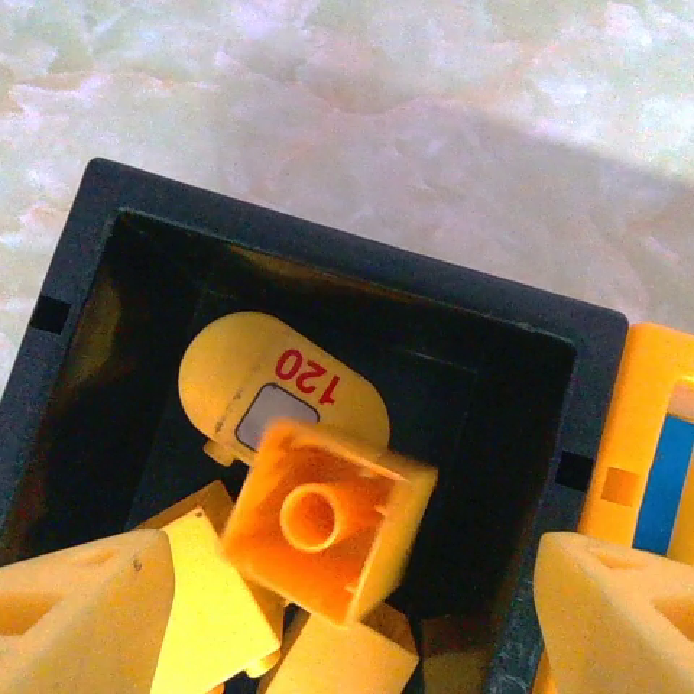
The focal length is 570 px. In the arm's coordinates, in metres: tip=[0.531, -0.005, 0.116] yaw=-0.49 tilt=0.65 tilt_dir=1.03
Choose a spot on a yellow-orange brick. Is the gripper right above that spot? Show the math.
Yellow-orange brick: pixel (326, 524)
Spot straight below the gripper: (348, 500)
Gap right in the picture: about -0.005 m
Gap up in the picture: about -0.006 m
Picture right, in the arm's axes = (cos(yaw), sin(yaw)) = (cos(-0.49), sin(-0.49)) = (0.882, -0.471)
Picture up, in the arm's axes = (-sin(yaw), cos(yaw)) = (0.471, 0.882)
Move = gap right * picture right + gap up * picture up = -0.005 * (0.882, -0.471) + (-0.006) * (0.471, 0.882) = (-0.007, -0.003) m
Target = tip + move = (0.531, -0.005) + (-0.007, -0.003) = (0.524, -0.008) m
Distance to move = sqrt((-0.007)^2 + (-0.003)^2) = 0.008 m
Lined up (within 0.02 m)? 0.008 < 0.02, so yes
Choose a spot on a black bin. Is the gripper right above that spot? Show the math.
Black bin: pixel (362, 260)
Spot straight below the gripper: (348, 500)
Gap right in the picture: about 0.002 m
Gap up in the picture: about 0.051 m
Picture right, in the arm's axes = (cos(yaw), sin(yaw)) = (cos(-0.49), sin(-0.49)) = (0.882, -0.471)
Picture up, in the arm's axes = (-sin(yaw), cos(yaw)) = (0.471, 0.882)
Move = gap right * picture right + gap up * picture up = 0.002 * (0.882, -0.471) + 0.051 * (0.471, 0.882) = (0.026, 0.044) m
Target = tip + move = (0.531, -0.005) + (0.026, 0.044) = (0.557, 0.039) m
Distance to move = sqrt(0.026^2 + 0.044^2) = 0.051 m
Lined up (within 0.02 m)? 0.051 >= 0.02, so no
